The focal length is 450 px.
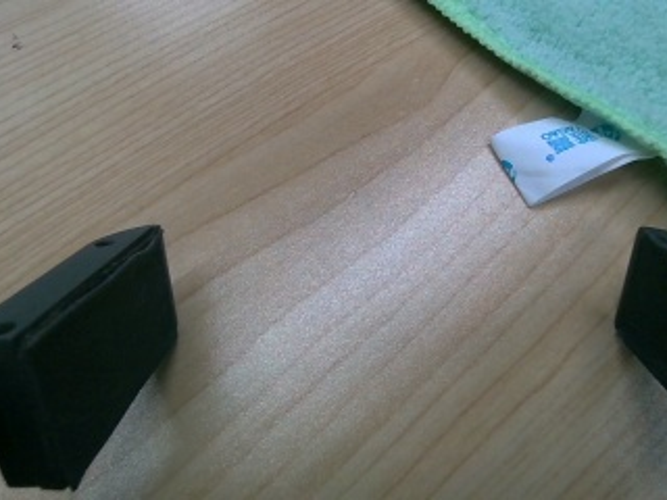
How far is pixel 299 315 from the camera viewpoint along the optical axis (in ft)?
0.32

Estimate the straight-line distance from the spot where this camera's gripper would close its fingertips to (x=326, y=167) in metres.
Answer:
0.03

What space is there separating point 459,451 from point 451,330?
0.02 m

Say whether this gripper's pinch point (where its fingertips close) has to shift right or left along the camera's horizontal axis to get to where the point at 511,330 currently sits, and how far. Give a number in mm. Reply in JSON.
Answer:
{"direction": "right", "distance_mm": 20}

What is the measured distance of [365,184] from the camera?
0.359 ft

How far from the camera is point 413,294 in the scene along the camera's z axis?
0.322ft

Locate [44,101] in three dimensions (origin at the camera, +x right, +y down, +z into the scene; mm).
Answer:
(-76, -39, 125)

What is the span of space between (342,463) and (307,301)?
0.03 meters

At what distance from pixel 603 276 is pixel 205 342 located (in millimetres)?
88

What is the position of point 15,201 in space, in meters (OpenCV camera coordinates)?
(-0.076, -0.012, 0.113)

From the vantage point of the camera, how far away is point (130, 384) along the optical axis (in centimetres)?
7.4

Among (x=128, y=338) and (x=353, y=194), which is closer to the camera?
(x=128, y=338)

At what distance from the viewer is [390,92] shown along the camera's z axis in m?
0.12

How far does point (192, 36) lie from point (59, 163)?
5.0 cm

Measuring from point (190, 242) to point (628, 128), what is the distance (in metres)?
0.11

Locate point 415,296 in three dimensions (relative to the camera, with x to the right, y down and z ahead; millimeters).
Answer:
(18, 10, 98)

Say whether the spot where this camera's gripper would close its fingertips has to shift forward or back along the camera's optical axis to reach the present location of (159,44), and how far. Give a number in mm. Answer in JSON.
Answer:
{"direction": "forward", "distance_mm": 20}

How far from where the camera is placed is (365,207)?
107mm

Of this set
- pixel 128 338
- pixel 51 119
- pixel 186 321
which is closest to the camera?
pixel 128 338

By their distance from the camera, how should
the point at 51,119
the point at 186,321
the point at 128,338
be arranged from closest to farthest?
the point at 128,338, the point at 186,321, the point at 51,119

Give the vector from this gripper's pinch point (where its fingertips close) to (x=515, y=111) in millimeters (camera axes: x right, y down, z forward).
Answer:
(30, -38, 5)

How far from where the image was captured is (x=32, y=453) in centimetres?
5.9

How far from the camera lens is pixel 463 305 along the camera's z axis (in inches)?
3.80

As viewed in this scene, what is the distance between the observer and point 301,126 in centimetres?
11.7

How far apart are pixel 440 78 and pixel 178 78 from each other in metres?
0.07

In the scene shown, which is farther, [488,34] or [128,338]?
[488,34]

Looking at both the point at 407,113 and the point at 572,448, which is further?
the point at 407,113
